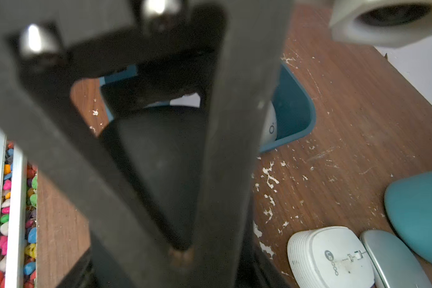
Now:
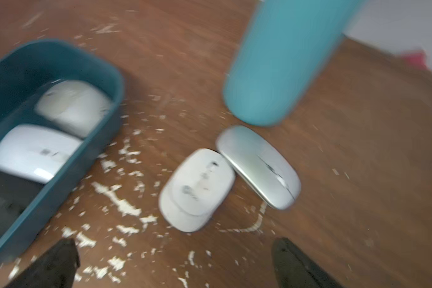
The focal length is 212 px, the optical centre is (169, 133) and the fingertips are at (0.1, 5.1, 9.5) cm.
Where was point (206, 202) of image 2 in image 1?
[342, 285]
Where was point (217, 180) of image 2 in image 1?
[359, 274]
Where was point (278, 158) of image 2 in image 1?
out of view
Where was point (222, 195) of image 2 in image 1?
out of view
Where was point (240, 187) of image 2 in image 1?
out of view
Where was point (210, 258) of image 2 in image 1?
out of view
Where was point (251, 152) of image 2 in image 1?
[406, 275]
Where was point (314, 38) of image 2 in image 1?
out of view
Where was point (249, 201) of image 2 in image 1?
out of view
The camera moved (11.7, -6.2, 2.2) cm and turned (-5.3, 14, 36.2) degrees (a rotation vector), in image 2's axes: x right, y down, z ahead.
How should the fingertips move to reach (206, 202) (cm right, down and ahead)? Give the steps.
Match in image 1: (342, 285)
Lens distortion: small
Corrected for the turn = (342, 285) rotated by (5.3, -14, -36.2) degrees = (304, 147)
Shift in x = 304 - 206 = 98 px
Pixels from centre = 304 - 169 = 135 px
Depth = (focal length × move right - pixels from centre × move ahead) / shift = (212 × 11.7 - 135 × 2.2) / 98 = (2480.4 - 297) / 98 = 2183.4 / 98 = 22.3 cm
Right of the camera ≈ 3.9 cm
Down from the camera ≈ 6.8 cm
From the fingertips = (right, down, depth) - fingertips = (3.9, 6.8, 22.3) - (0.1, 5.1, 9.5) = (3.8, 1.7, 12.8) cm
If I closed now, would that point be between the fingertips? no
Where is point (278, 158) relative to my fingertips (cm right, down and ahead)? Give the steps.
Match in image 1: out of view, so can't triangulate
Depth ≈ 26.6 cm
Right of the camera ≈ 13.7 cm
Down from the camera ≈ 2.9 cm
From the fingertips = (right, down, depth) - fingertips = (13.7, 2.9, 26.6) - (0.1, 5.1, 9.5) = (13.6, -2.2, 17.1) cm
If I closed now, would that point be between the fingertips? no
